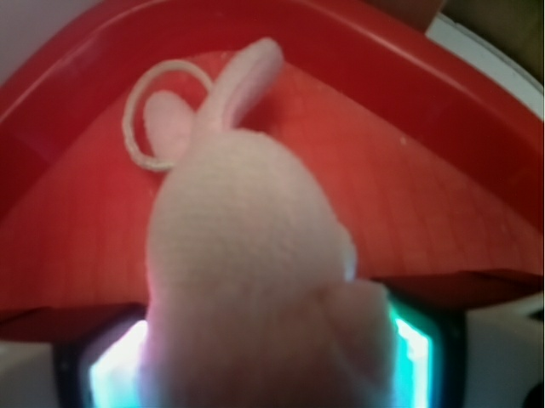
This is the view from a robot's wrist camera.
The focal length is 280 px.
Not the pixel distance, the real one: how far is the point at column 467, row 52 from the point at column 462, row 48? Answer in a sentence.
Answer: The real-world distance between the point at column 467, row 52 and the point at column 462, row 48 is approximately 2 millimeters.
What's the depth of the point at column 467, row 52 in this frame? Answer in a sentence.
Answer: The z-distance from the camera to the point at column 467, row 52 is 89 millimeters.
Along the viewing direction, how far away is the point at column 462, row 48? Answer in a sentence.
Answer: The point at column 462, row 48 sits 89 millimeters from the camera.
Looking at this photo, what's the depth of the point at column 524, row 96? Answer in a sentence.
Answer: The point at column 524, row 96 sits 85 millimeters from the camera.
